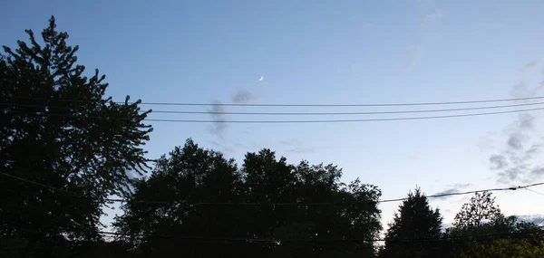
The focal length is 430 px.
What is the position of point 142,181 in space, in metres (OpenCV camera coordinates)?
(-17.35, 7.06, 57.53)

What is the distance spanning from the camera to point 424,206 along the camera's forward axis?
50875 mm

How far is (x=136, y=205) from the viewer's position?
57.8 meters

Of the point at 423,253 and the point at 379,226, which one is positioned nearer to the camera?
the point at 423,253

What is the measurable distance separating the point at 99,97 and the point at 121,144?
373 centimetres

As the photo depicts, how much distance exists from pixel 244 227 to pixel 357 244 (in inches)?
584

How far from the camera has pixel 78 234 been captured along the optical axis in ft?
82.8

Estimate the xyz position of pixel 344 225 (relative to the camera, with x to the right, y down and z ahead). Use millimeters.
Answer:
(9725, 12926, 57094)

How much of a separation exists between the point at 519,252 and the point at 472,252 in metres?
9.11

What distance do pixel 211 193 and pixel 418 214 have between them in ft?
84.3

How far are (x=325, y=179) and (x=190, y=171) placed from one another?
63.6 ft

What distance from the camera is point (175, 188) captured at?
58688 mm

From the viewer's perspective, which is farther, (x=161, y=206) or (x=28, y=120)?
(x=161, y=206)

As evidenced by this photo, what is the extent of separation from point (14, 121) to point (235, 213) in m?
32.6

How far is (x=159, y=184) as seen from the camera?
5841cm

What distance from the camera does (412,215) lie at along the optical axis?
50.1m

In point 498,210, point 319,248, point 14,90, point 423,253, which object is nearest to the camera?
point 14,90

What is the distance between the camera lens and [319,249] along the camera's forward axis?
53781 mm

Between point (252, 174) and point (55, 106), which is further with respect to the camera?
point (252, 174)

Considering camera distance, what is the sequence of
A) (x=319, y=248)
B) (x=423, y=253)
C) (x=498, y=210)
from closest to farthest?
(x=423, y=253)
(x=319, y=248)
(x=498, y=210)

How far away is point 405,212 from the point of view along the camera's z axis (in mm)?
50844

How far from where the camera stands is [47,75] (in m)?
27.3

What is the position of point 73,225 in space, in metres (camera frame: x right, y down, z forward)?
(-12.06, 5.90, 26.08)
